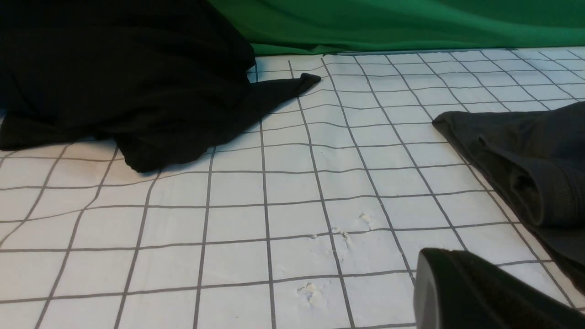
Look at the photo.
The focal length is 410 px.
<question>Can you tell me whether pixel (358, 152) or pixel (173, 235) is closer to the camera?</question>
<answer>pixel (173, 235)</answer>
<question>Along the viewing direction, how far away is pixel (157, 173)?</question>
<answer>approx. 0.370 m</answer>
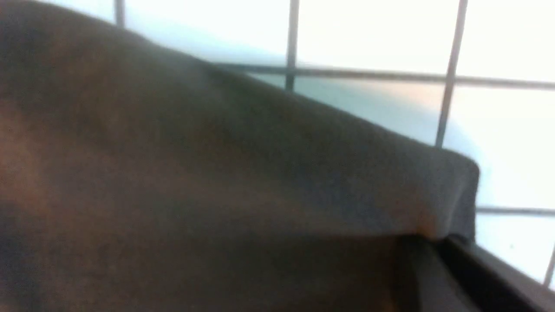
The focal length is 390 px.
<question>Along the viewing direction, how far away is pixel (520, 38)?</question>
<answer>approx. 0.111 m</answer>
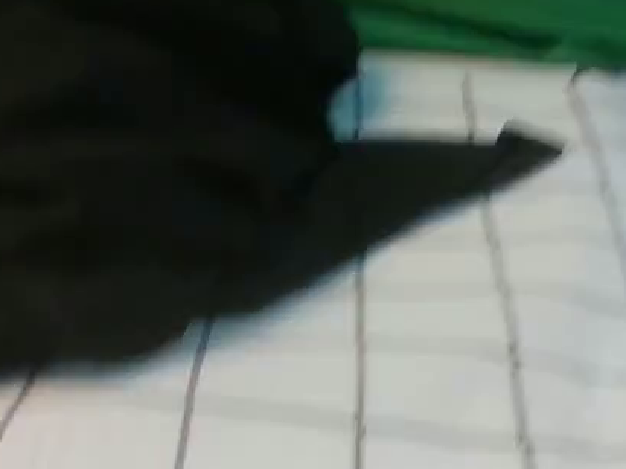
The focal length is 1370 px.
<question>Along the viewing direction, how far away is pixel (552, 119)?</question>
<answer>approx. 0.577 m</answer>
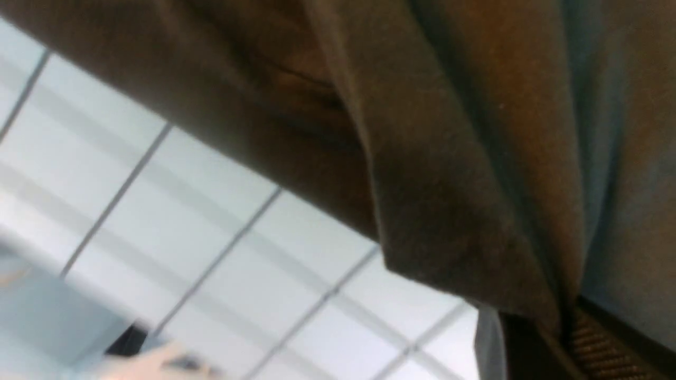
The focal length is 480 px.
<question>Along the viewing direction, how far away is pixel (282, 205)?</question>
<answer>approx. 0.195 m</answer>
